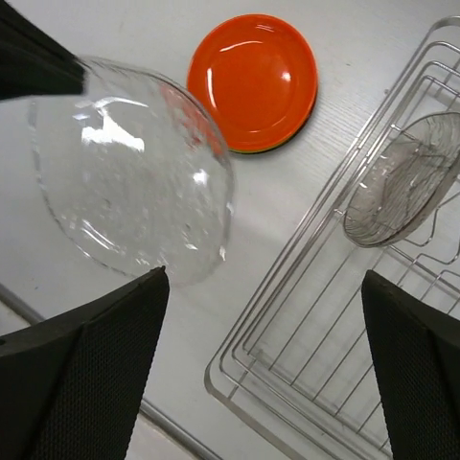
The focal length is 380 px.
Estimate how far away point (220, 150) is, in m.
0.226
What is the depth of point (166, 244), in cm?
25.7
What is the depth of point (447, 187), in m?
0.290
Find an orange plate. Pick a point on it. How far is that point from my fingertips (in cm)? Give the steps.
Where the fingertips would meet: pixel (264, 277), depth: about 14.9 cm
Orange plate: pixel (253, 67), depth: about 43.4 cm
Ahead = object depth - fingertip depth = 43.4 - 14.9 = 28.5 cm
Right of the fingertips: about -2.5 cm
Down from the fingertips: about -21.2 cm
Distance = sqrt(ahead^2 + right^2 + down^2) = sqrt(28.5^2 + (-2.5)^2 + (-21.2)^2) = 35.6 cm
